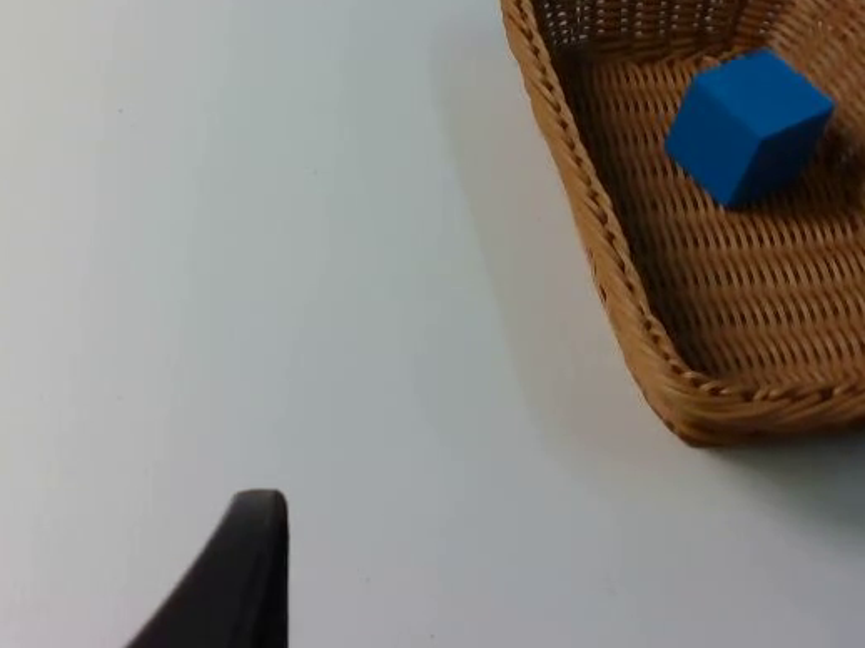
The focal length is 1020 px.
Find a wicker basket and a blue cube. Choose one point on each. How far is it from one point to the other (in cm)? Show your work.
Wicker basket: pixel (737, 309), depth: about 48.5 cm
Blue cube: pixel (752, 121), depth: about 48.9 cm
Gap in the image plane: about 9.0 cm
Depth gap = 48.9 - 48.5 = 0.4 cm
Total distance = sqrt(gap in the image plane^2 + depth gap^2) = sqrt(9.0^2 + 0.4^2) = 9.0 cm
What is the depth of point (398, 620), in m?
0.396
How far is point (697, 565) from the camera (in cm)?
41.5
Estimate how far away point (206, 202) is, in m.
0.528
